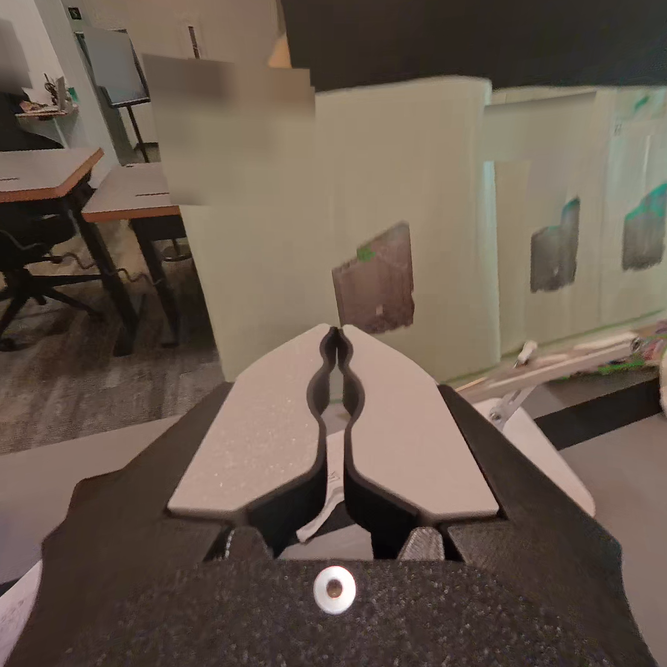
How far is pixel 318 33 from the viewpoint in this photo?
0.574ft

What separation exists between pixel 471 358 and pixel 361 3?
19.7cm

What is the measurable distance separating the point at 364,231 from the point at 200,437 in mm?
152

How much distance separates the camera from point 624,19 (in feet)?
0.796

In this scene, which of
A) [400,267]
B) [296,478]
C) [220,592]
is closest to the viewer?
[220,592]

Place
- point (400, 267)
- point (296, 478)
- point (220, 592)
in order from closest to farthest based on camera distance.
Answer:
point (220, 592) < point (296, 478) < point (400, 267)

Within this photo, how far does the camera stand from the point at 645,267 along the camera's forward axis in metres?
0.279

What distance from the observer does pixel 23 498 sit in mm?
354

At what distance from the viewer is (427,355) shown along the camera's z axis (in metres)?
0.217

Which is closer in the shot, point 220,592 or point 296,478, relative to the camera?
point 220,592

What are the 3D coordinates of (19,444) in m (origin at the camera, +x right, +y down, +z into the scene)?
(-1.134, 0.411, 1.250)

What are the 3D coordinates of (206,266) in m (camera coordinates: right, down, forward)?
(-0.069, -0.035, 0.193)

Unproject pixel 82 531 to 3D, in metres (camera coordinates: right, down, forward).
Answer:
(-0.043, 0.034, 0.058)

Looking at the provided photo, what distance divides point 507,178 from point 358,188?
104 millimetres

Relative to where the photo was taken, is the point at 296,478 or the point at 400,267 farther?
the point at 400,267

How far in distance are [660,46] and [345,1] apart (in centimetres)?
24.4

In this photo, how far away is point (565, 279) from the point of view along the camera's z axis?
0.255 m

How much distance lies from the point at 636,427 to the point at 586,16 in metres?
0.429

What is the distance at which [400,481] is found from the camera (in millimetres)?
67

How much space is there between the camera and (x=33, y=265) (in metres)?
2.423

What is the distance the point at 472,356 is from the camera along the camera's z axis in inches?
8.78
